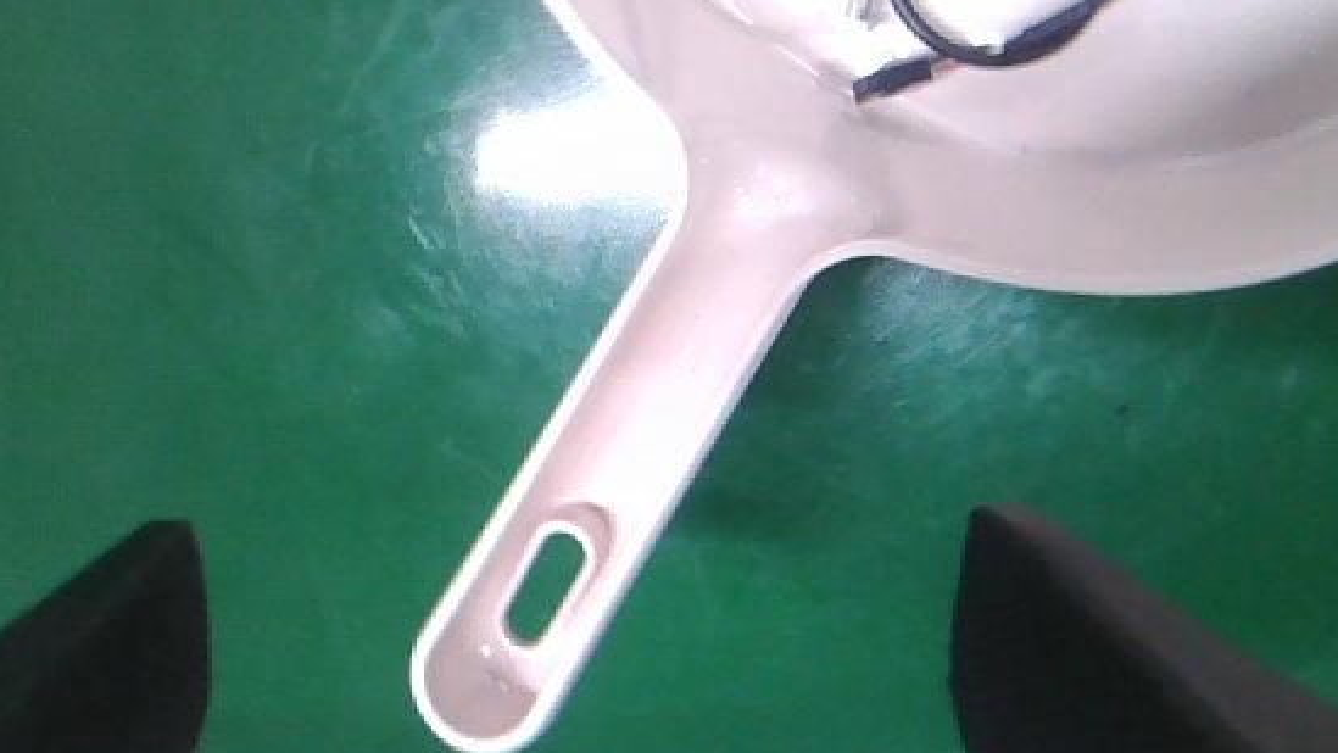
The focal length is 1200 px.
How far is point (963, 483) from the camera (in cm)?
29.3
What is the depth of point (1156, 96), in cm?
25.6
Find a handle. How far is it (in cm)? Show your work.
Position in the image: (630, 432)
Edges: (446, 742), (782, 182)
Apparent span = √((782 - 446)² + (742 - 182)²) = 653 px
Real span ≈ 13.0 cm
Depth = focal length · real span / apparent span = 1200 · 13.0 / 653 = 23.9 cm
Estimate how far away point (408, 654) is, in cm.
37.0
